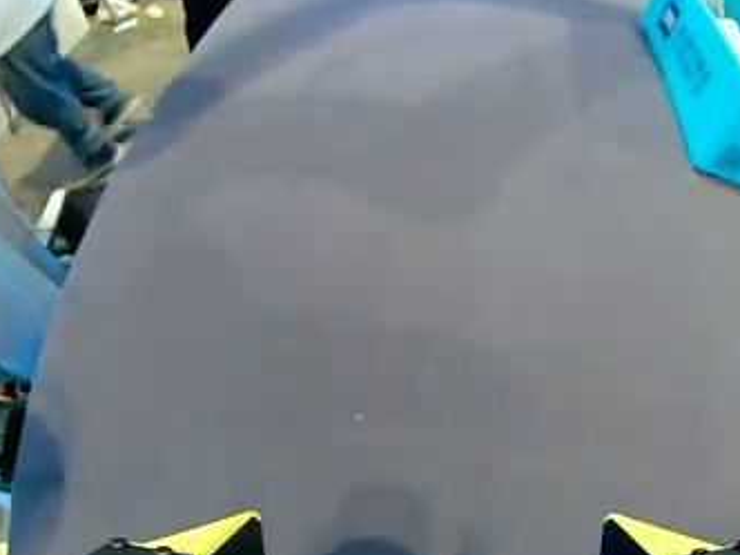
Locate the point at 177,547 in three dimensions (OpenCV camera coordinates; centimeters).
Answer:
(-4.2, 5.2, 7.9)

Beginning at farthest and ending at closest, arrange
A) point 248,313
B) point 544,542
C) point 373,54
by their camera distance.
point 373,54
point 248,313
point 544,542

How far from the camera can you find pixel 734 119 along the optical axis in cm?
36.7

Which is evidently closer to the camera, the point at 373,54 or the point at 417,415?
the point at 417,415

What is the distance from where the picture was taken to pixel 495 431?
32.1 cm

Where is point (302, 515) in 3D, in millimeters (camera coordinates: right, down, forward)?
(-52, 165, 298)

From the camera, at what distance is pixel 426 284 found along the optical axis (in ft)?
1.248

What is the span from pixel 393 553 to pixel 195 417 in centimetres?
18.0

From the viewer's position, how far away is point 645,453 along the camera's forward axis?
30.3cm

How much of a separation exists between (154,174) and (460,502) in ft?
1.409

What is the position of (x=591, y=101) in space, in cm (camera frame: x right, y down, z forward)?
(25.6, -22.3, 49.5)

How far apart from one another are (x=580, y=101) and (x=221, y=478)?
0.538m

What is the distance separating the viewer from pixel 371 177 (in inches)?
17.19

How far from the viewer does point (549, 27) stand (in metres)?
0.577

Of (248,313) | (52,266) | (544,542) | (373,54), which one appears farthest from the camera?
(52,266)

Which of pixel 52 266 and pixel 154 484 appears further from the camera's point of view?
pixel 52 266

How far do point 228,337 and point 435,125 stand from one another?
291 mm

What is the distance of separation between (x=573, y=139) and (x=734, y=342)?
0.884ft

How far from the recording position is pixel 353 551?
28.4cm

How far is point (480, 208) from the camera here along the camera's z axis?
1.364ft

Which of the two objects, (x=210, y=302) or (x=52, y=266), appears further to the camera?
(x=52, y=266)

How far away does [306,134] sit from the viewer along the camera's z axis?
46.9 centimetres

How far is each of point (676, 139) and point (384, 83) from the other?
0.355 meters
